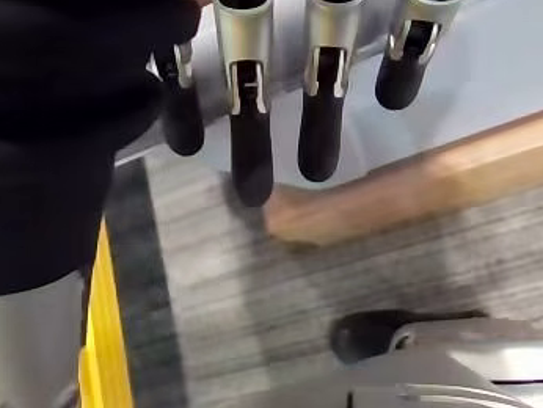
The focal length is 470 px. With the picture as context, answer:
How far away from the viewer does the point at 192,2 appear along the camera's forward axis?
6.2 cm

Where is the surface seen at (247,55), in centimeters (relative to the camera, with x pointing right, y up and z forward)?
(-0.6, 3.9, 12.6)

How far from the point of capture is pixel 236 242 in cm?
62.1

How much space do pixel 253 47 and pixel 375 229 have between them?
0.46 metres

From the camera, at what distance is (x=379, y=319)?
553 millimetres

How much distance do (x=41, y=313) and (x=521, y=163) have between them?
1.359ft

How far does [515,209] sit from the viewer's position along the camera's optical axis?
520 mm

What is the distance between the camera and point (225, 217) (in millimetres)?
632

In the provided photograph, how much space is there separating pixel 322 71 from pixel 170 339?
0.57m

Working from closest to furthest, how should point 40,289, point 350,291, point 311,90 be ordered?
point 40,289, point 311,90, point 350,291

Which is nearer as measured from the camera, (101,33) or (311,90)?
(101,33)

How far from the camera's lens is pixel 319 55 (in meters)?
0.13

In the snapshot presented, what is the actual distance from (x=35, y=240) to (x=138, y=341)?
630 mm

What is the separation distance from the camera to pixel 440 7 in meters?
0.11

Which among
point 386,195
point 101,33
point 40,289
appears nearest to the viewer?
point 101,33

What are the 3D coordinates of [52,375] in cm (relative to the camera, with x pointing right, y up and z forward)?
(-4.0, -3.1, 8.7)

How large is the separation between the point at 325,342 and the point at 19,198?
542 millimetres

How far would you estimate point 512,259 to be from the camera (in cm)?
51.4

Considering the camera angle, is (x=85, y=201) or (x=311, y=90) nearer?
(x=85, y=201)

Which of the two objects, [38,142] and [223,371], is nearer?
[38,142]

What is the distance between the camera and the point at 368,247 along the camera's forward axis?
56.3 cm

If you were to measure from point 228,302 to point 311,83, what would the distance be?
0.51m

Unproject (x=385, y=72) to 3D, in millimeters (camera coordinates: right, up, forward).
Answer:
(33, 38, 140)
